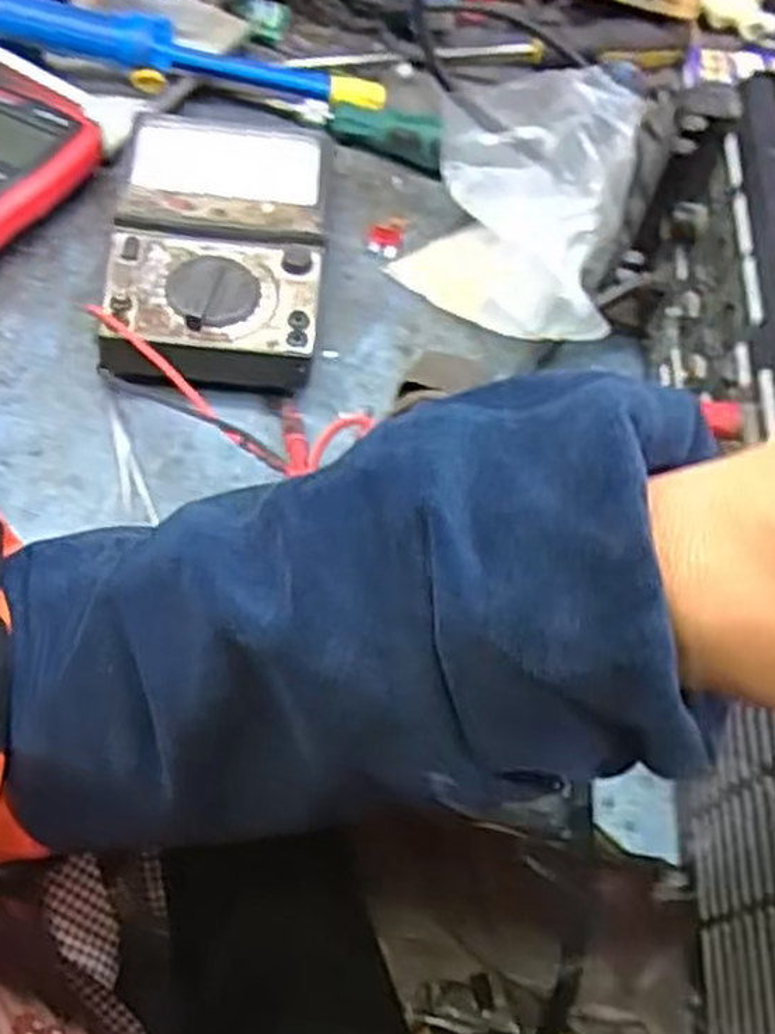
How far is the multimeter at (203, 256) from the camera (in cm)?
54.0
